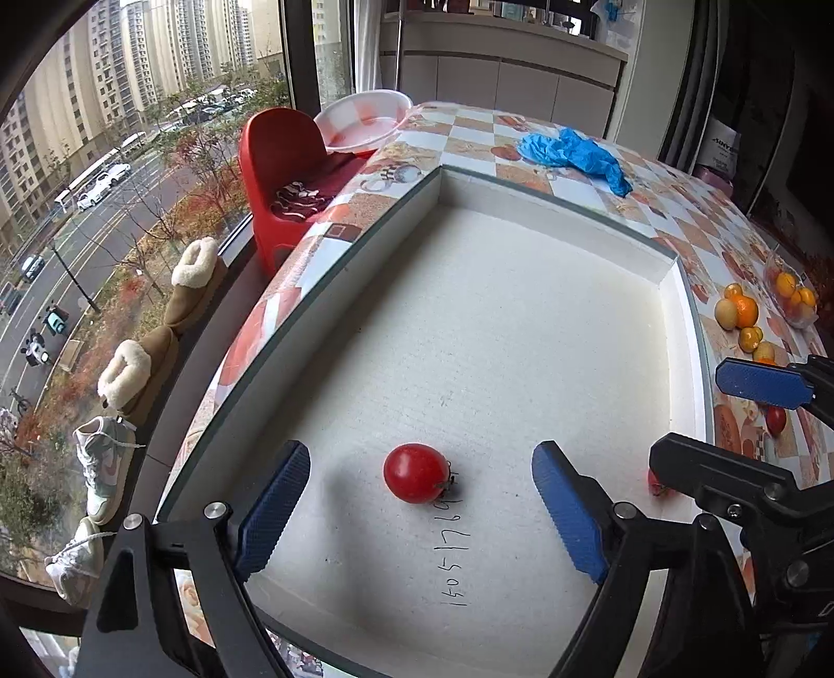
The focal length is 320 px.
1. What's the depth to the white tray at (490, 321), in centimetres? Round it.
18 cm
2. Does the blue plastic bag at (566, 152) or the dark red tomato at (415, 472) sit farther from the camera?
the blue plastic bag
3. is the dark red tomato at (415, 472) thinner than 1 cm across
no
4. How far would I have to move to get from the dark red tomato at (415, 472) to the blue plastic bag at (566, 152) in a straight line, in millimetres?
426 mm
